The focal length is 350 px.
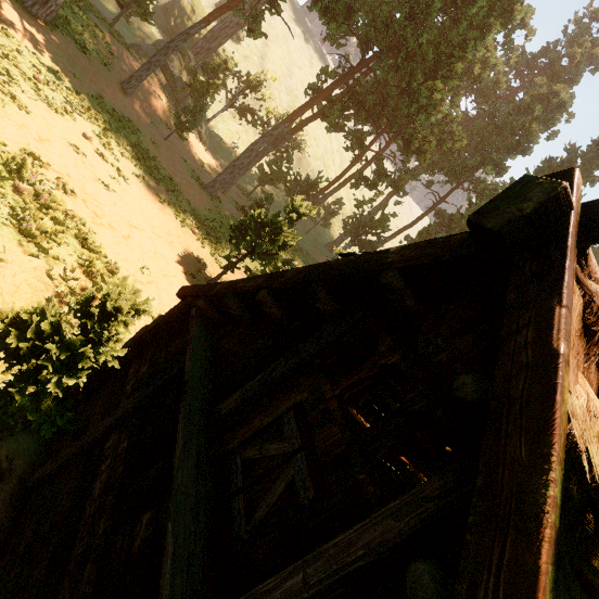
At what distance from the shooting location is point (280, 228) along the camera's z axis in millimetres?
15068

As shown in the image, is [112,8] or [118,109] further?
[112,8]

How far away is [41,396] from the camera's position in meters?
4.84

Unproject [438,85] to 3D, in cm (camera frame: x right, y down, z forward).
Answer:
(851, -1319, 2105)

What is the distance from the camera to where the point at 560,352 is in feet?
6.77

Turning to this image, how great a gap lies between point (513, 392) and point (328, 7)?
25.3 metres

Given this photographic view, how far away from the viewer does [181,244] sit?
16959mm

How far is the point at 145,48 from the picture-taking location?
29.0m

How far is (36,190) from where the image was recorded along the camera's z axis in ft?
28.6

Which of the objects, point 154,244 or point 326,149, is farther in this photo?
point 326,149

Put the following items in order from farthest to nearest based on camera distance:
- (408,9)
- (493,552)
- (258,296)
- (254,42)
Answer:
1. (254,42)
2. (408,9)
3. (258,296)
4. (493,552)

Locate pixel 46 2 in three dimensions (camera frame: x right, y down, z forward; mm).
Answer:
(-12059, -14111, 15356)

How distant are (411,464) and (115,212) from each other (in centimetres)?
1258

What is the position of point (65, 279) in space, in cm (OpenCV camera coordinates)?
(-539, -47, 776)

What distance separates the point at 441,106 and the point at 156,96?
21.8 meters

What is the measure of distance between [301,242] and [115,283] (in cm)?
3652

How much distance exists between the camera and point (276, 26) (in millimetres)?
63458

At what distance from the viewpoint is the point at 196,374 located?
4866mm

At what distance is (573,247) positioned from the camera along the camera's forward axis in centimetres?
244

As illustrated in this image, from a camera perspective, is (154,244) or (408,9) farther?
(408,9)

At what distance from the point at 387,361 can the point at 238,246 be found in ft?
45.4

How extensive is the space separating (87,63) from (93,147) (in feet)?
25.1

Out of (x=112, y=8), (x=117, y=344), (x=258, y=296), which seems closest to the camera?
(x=258, y=296)
